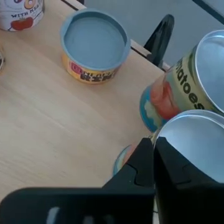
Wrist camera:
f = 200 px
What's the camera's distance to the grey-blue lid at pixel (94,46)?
The depth of the grey-blue lid at pixel (94,46) is 19 cm.

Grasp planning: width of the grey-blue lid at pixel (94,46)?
In reality, the grey-blue lid at pixel (94,46) is 6 cm wide.

